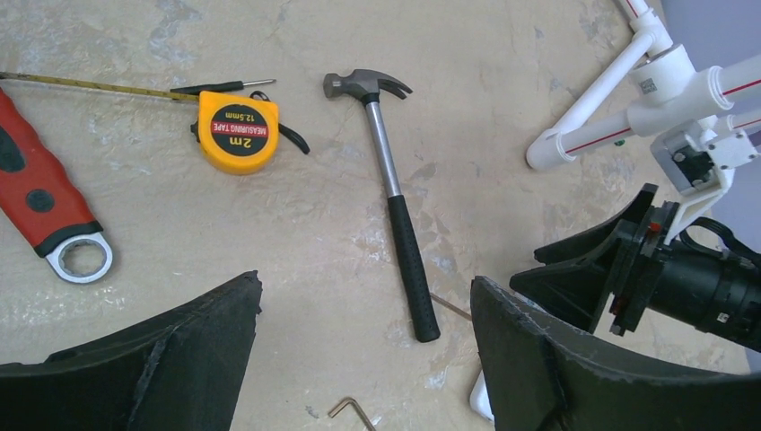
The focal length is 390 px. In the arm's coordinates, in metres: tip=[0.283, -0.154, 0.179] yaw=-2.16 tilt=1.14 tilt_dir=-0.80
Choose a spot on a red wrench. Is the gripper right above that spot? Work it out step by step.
Red wrench: pixel (46, 201)
Spot straight below the gripper: (280, 298)
Offset right in the picture ~ -0.144 m
Offset up in the picture ~ 0.050 m
Picture right, in the arm's axes = (cos(yaw), sin(yaw)) = (cos(-2.16), sin(-2.16)) = (-0.556, -0.831)
Picture up, in the arm's axes = (-sin(yaw), cos(yaw)) = (0.831, -0.556)
Move = offset right * picture right + offset up * picture up = -0.144 * (-0.556, -0.831) + 0.050 * (0.831, -0.556) = (0.122, 0.092) m
Goal = tip + move = (0.283, -0.154) + (0.122, 0.092) = (0.405, -0.062) m
Distance to move = sqrt(0.122**2 + 0.092**2) = 0.153 m
Lined up (within 0.02 m)? 0.153 >= 0.02, so no
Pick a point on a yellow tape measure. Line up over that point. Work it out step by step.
Yellow tape measure: pixel (237, 132)
Spot straight below the gripper: (280, 298)
Offset right in the picture ~ -0.045 m
Offset up in the picture ~ 0.116 m
Picture right, in the arm's axes = (cos(yaw), sin(yaw)) = (cos(-2.16), sin(-2.16)) = (-0.556, -0.831)
Picture up, in the arm's axes = (-sin(yaw), cos(yaw)) = (0.831, -0.556)
Move = offset right * picture right + offset up * picture up = -0.045 * (-0.556, -0.831) + 0.116 * (0.831, -0.556) = (0.121, -0.027) m
Goal = tip + move = (0.283, -0.154) + (0.121, -0.027) = (0.404, -0.181) m
Distance to move = sqrt(0.121**2 + (-0.027)**2) = 0.124 m
Lined up before the move (within 0.02 m)? 0.124 >= 0.02, so no
